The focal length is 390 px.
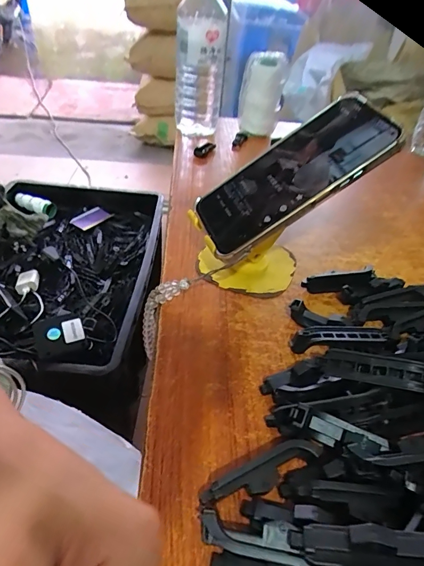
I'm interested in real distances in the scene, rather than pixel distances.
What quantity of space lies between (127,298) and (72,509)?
692 mm

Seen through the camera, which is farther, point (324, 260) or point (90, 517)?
point (324, 260)

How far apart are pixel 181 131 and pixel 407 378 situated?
1.704 ft

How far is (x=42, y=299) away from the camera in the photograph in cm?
78.9

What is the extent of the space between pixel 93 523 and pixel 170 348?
17.4cm

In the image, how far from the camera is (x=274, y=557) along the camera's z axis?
0.186 metres

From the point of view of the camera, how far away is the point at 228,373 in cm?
28.5

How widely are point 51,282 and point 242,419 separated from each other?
0.688m

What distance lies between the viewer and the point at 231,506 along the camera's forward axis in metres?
0.217

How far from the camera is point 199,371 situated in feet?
0.932

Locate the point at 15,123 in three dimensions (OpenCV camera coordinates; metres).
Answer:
(-1.054, -0.852, 2.108)

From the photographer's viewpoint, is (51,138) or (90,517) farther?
(51,138)

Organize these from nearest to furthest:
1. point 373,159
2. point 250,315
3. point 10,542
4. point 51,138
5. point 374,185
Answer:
1. point 10,542
2. point 373,159
3. point 250,315
4. point 374,185
5. point 51,138

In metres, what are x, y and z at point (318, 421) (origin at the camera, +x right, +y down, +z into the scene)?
(0.064, 0.084, 0.237)

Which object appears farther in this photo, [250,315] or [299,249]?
[299,249]

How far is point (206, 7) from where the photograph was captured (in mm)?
538

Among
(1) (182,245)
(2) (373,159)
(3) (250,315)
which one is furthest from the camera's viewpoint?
(1) (182,245)

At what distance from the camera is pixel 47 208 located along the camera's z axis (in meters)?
1.003

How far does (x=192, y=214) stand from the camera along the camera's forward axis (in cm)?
34.9

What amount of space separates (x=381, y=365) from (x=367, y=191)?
1.190 ft

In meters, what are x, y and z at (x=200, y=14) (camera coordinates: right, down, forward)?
(-0.016, -0.381, 0.560)

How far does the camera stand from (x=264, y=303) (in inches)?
13.55

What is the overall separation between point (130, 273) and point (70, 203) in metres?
0.384
